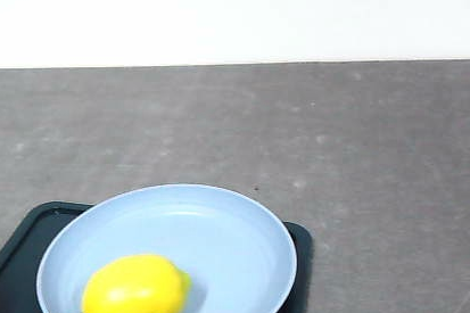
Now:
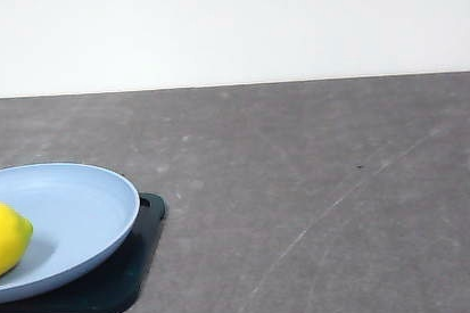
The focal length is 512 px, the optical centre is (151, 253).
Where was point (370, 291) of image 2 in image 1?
out of view
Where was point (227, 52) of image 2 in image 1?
[363, 24]
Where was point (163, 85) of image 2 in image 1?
[285, 58]
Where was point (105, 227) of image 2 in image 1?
[256, 272]
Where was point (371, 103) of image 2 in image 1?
out of view
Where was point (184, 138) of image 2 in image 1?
[319, 139]
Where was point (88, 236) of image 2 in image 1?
[238, 280]
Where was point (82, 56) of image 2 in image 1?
[199, 25]
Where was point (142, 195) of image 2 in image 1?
[286, 224]
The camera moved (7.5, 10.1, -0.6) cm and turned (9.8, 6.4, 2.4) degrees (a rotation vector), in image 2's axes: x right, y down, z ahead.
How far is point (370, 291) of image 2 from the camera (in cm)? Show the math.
In image 1: out of view, so can't triangulate
Depth by eye: about 32.9 cm
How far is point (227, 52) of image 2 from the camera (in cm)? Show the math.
In image 1: (363, 24)
Lens distortion: small
Corrected for the turn = (363, 24) rotated by (-9.8, -6.4, -2.4) degrees = (282, 122)
Disparity in y = 122 - 52 = 70 px
Pixels from centre = 122 - 253 = -131 px
Depth = (focal length * move down - pixels from centre * move ahead) / disparity = (512 * 10.1 - (-131) * (-0.6)) / 70 = (5171.2 - 78.6) / 70 = 5092.6 / 70 = 72.8 cm
